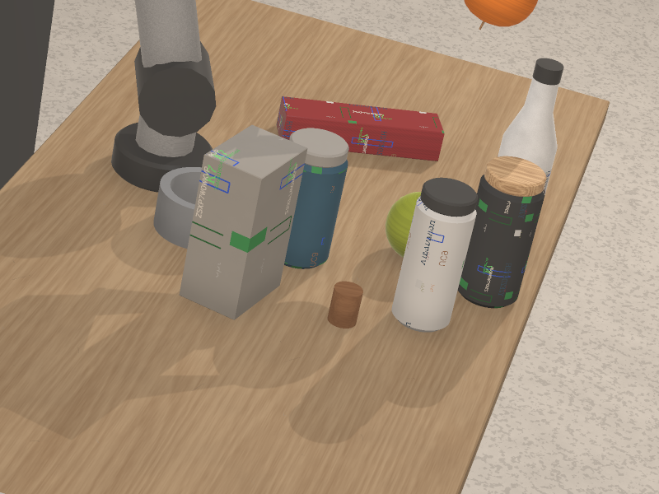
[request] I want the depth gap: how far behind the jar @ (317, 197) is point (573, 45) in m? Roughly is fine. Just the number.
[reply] 2.3
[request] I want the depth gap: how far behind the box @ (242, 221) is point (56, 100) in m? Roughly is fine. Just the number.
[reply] 1.8
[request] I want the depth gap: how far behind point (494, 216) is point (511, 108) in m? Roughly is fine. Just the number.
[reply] 0.5
